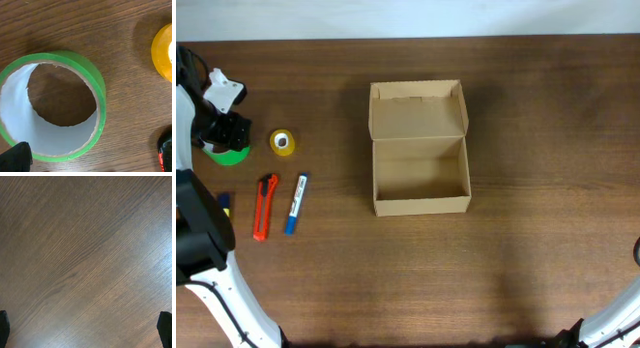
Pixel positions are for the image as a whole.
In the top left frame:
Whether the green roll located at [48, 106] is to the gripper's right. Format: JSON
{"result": false}
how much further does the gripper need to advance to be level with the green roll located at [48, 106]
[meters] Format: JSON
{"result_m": 0.083}
